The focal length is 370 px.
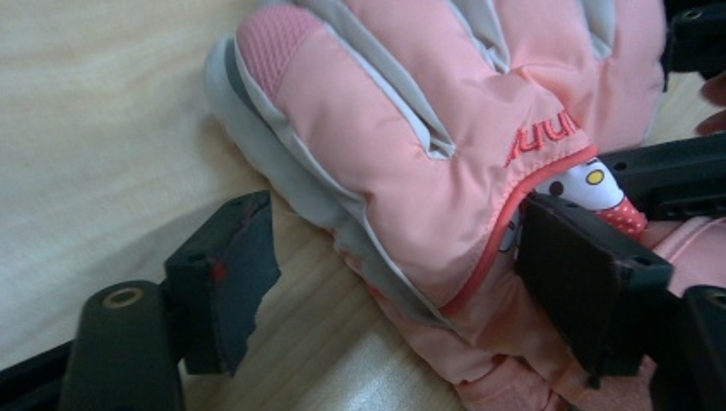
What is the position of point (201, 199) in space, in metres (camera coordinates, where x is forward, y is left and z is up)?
(0.108, 0.047, 0.002)

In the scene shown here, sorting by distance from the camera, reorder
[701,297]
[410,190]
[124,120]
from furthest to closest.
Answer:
[124,120] > [410,190] > [701,297]

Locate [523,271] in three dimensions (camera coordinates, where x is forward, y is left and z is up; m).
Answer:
(0.088, -0.039, -0.016)

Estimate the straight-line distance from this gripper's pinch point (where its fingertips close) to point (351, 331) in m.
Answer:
0.035

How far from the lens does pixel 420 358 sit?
0.392ft

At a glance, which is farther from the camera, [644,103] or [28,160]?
[644,103]

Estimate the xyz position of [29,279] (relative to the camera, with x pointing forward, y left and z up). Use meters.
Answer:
(0.086, 0.078, -0.018)

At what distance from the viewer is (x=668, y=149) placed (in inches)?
3.76

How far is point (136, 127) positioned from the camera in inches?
4.24

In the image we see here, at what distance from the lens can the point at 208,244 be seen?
0.069m

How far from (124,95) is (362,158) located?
0.080 m

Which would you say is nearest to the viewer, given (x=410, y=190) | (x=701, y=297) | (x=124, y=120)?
(x=701, y=297)

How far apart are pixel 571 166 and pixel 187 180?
10.3cm

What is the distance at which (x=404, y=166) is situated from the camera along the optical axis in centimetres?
8.2

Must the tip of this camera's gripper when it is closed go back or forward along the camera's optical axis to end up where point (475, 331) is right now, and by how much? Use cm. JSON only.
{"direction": "back", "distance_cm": 1.8}

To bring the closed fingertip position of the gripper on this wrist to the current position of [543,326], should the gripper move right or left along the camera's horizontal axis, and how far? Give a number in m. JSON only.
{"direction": "right", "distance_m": 0.033}

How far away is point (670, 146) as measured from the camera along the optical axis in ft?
0.315

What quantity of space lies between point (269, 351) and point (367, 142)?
0.210 ft

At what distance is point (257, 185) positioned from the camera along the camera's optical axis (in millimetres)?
117

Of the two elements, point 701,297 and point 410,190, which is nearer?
point 701,297

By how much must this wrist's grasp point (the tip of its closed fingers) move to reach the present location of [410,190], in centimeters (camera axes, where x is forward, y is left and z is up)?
(-3.0, 0.0, 1.0)

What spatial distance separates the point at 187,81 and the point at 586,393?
0.474 feet

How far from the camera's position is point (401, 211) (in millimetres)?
82

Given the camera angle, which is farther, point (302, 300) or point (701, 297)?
point (302, 300)

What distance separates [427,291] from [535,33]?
6.8 cm

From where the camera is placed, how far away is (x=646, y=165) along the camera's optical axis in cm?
8.9

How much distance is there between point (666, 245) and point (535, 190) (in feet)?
0.113
